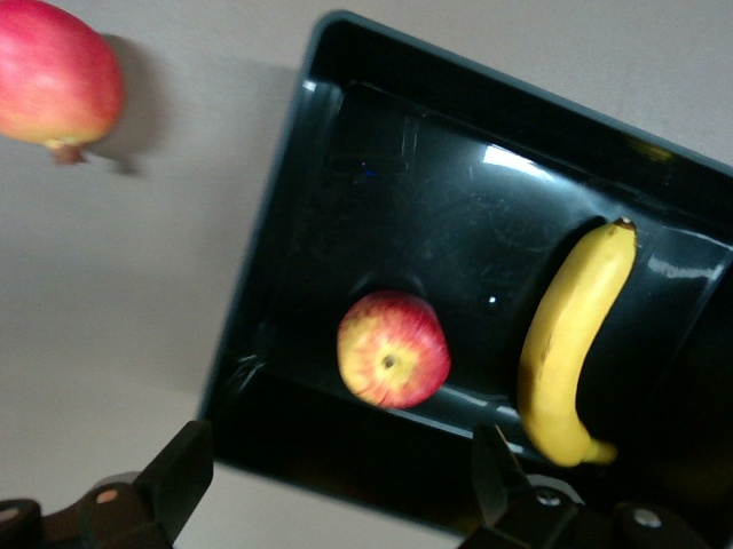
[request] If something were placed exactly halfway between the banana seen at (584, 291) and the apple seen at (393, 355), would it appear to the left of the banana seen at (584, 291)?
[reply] yes
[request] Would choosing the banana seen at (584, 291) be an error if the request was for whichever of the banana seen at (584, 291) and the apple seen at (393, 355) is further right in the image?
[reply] no
